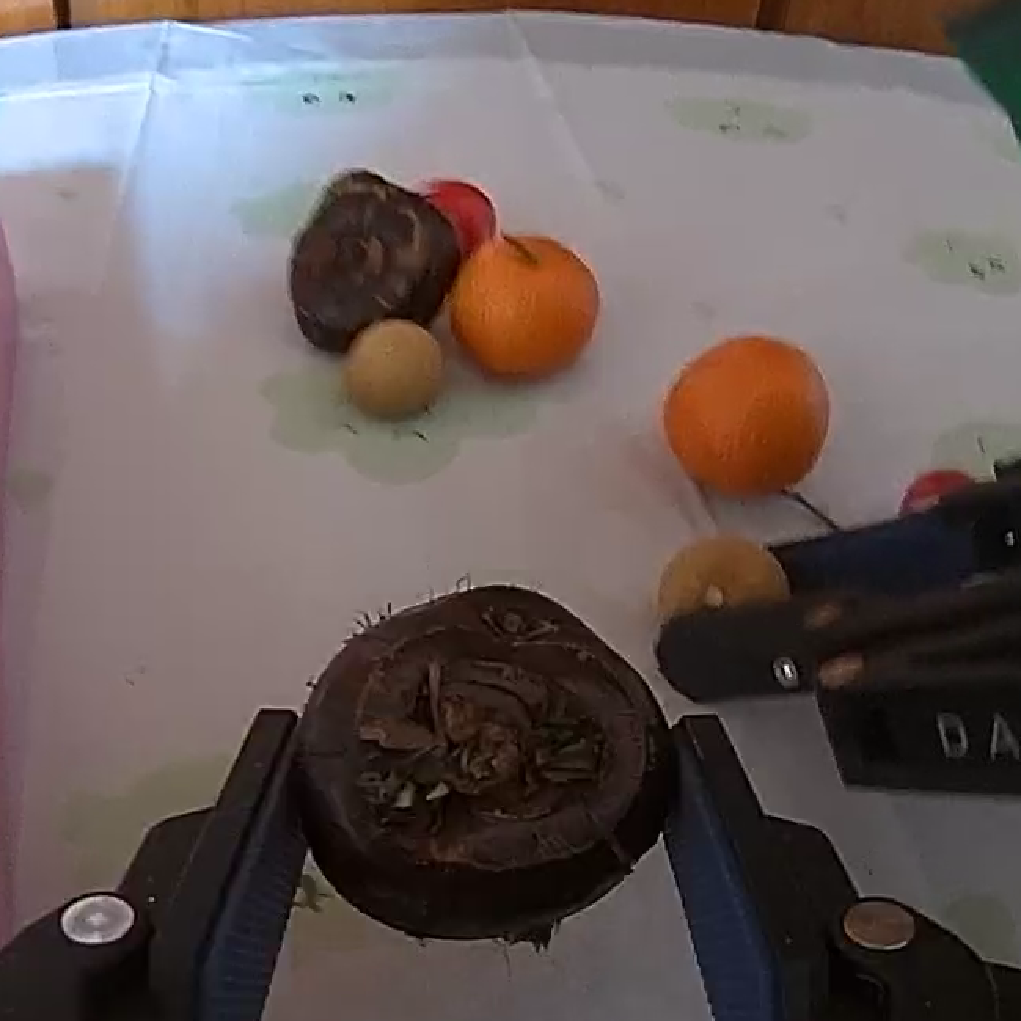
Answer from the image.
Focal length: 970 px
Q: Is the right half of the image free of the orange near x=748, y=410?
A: No.
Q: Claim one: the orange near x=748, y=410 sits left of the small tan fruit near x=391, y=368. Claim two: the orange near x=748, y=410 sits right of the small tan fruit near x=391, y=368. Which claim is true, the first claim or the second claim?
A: The second claim.
